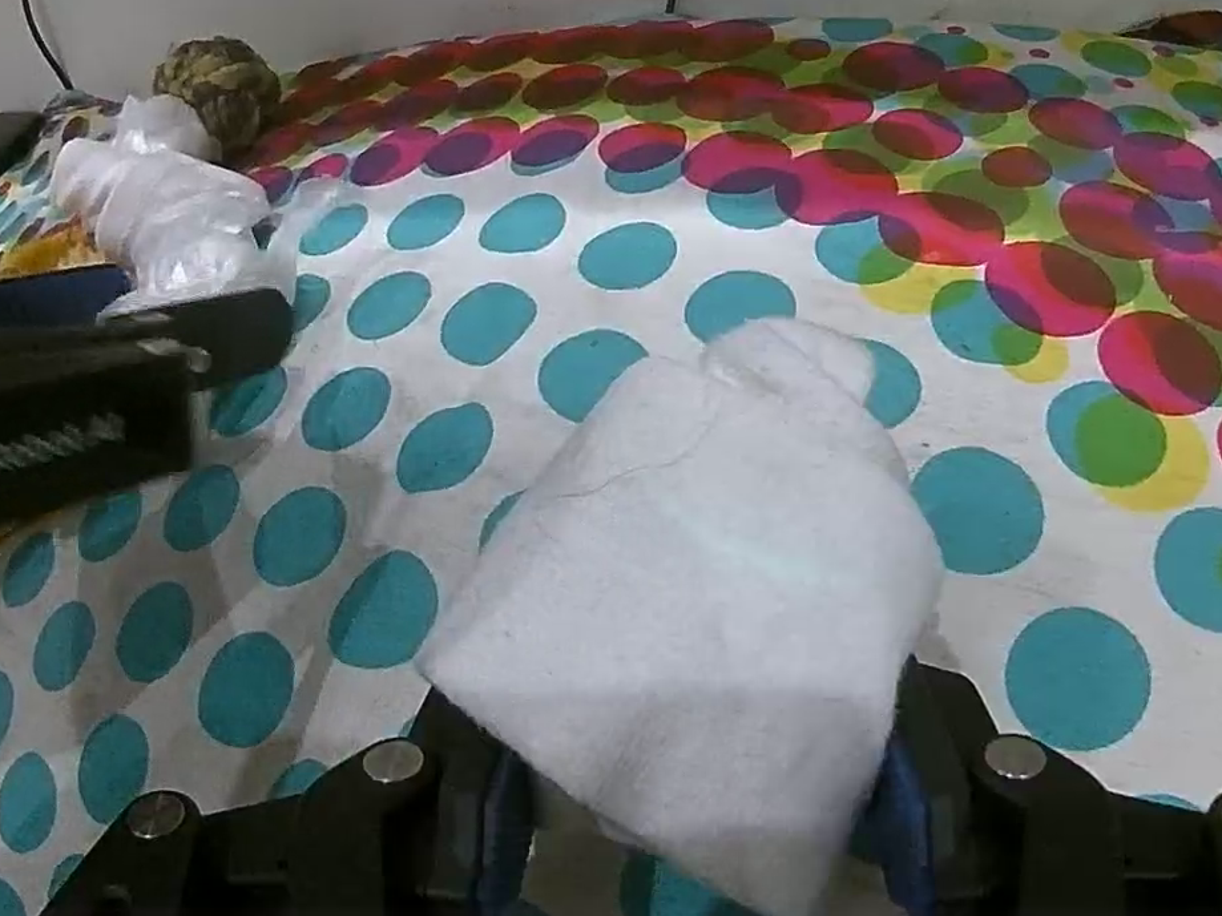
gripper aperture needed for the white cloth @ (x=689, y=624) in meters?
Approx. 0.047 metres
